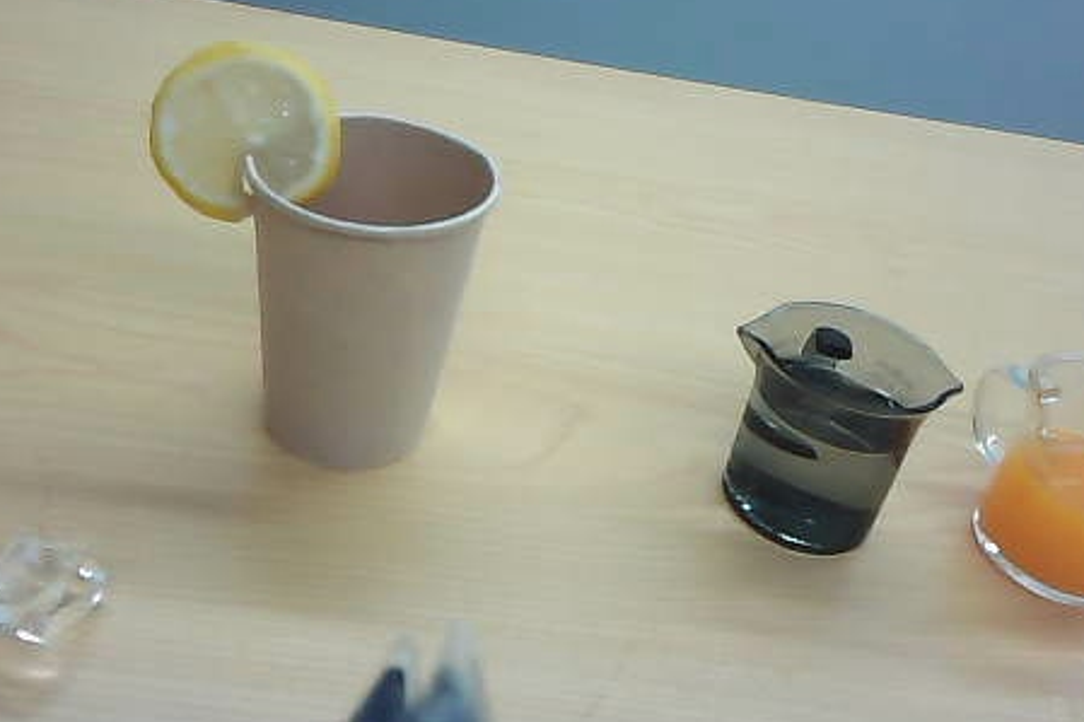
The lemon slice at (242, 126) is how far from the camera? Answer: Looks like 0.304 meters.
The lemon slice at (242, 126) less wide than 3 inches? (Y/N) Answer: Y.
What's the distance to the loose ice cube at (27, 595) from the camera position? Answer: That's 0.280 meters.
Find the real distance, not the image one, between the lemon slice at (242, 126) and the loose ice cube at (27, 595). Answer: Estimated: 0.134 meters.
